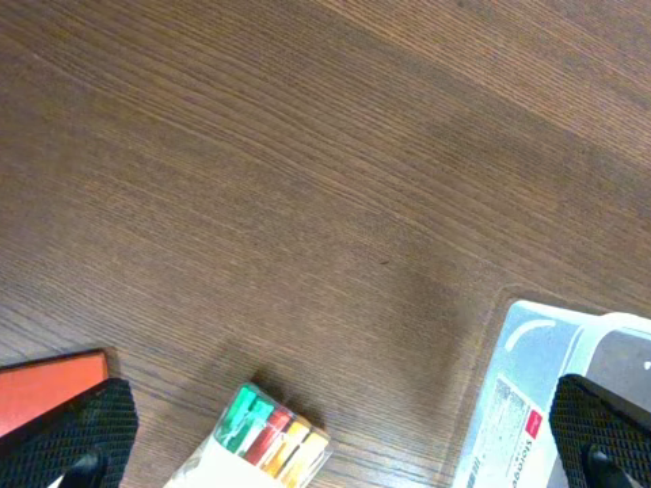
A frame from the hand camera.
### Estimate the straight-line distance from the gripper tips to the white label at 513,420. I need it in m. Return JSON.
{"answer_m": 0.182}

